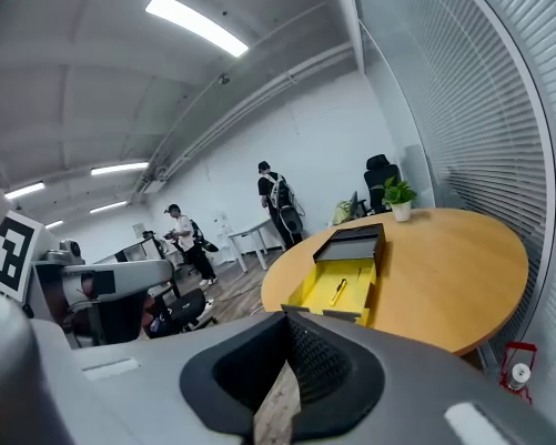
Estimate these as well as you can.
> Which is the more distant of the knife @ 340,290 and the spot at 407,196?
The spot at 407,196.
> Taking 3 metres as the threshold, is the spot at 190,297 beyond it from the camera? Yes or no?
No.
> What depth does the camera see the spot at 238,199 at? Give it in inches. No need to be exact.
146 inches.
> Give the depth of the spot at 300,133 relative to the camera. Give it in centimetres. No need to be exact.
268 centimetres.
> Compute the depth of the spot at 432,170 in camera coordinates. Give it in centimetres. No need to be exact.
93 centimetres.
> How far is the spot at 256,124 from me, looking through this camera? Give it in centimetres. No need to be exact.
301 centimetres.
